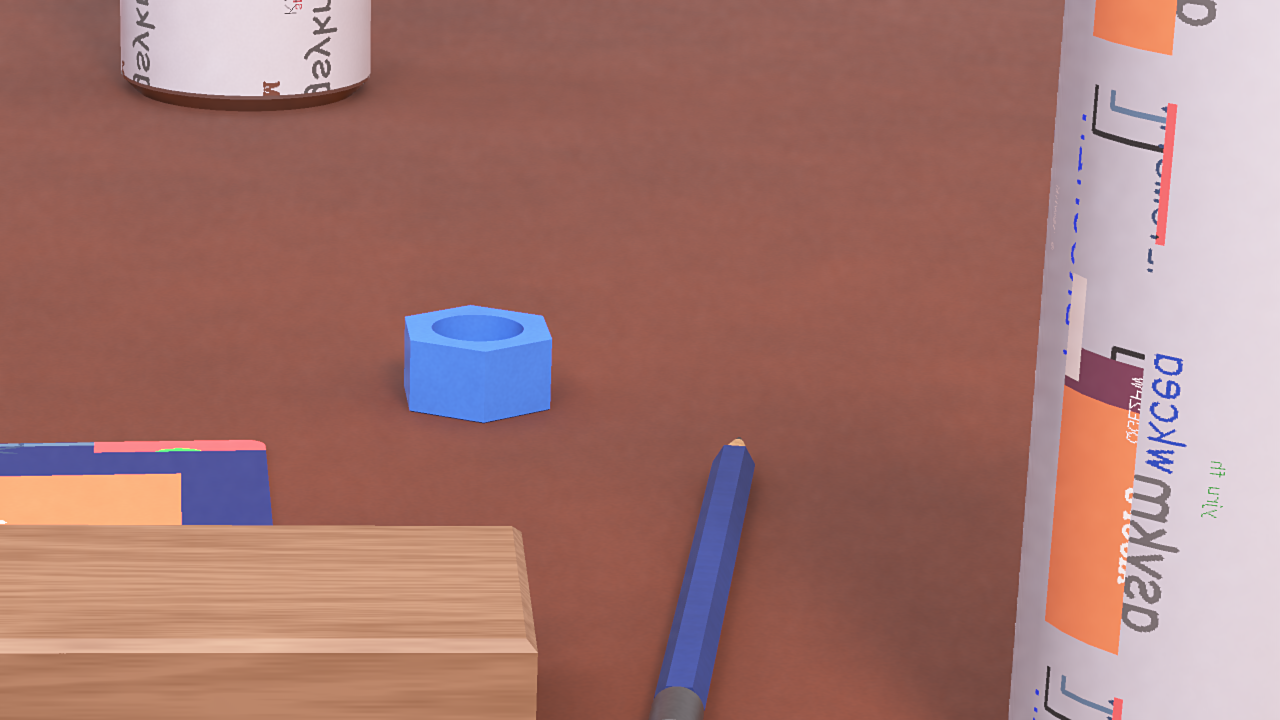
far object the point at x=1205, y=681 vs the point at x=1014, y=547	point at x=1014, y=547
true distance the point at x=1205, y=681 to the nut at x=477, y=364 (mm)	199
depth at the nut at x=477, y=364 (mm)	529
